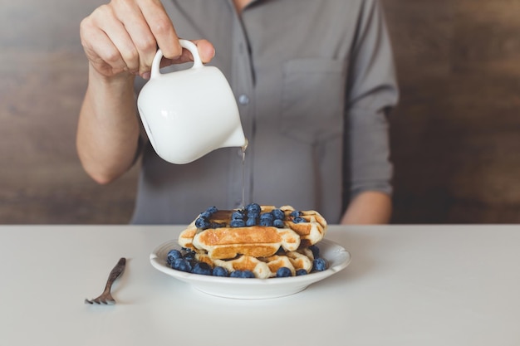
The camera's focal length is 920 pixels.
Operator: Give the true size of the waffle at (253,236) along its longest axis. In cm, please.
Robot: 15.1
Operator: How wide is the shirt pocket, so I know how far to open the claw (cm)?
Robot: 10.7
Operator: Please work out how wide the white ceramic pitcher is. In cm, please.
Robot: 11.7
Operator: Give an estimate of the overall length of the white plate. In cm, please.
Robot: 19.4
Operator: Which has the larger depth value, the shirt pocket or the waffle at (253,236)?
Robot: shirt pocket
